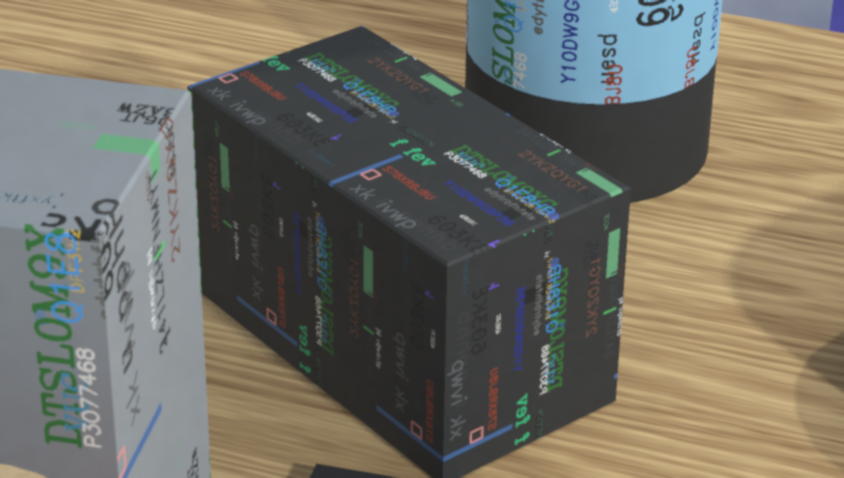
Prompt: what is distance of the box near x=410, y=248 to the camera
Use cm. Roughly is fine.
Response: 61 cm

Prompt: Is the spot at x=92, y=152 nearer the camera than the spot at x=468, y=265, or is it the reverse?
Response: The spot at x=92, y=152

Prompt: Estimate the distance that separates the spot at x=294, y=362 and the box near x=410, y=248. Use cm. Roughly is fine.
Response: 9 cm

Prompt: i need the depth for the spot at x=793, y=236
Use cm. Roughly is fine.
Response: 75 cm

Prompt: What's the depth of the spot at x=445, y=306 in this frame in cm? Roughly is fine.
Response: 60 cm

